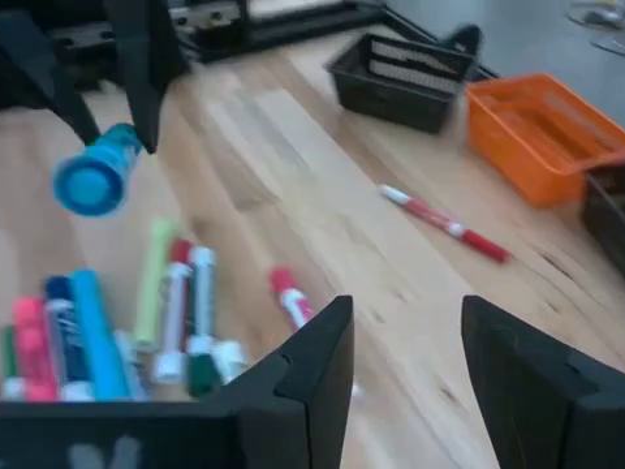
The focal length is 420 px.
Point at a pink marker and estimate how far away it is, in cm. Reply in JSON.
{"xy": [34, 357], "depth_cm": 27.6}
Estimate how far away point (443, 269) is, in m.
0.36
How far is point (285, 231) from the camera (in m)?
0.38
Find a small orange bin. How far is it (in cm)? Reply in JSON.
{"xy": [541, 134], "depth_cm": 49.0}
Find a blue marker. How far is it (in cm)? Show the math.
Location: (93, 176)
Opposite edges: (86, 150), (121, 199)
Span in pixels = √((121 − 86)² + (199 − 150)²) = 60 px
Real span ≈ 1.8 cm
Depth = focal length × real span ÷ span in pixels = 420 × 1.8 ÷ 60 = 12.6 cm
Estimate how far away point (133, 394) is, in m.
0.27
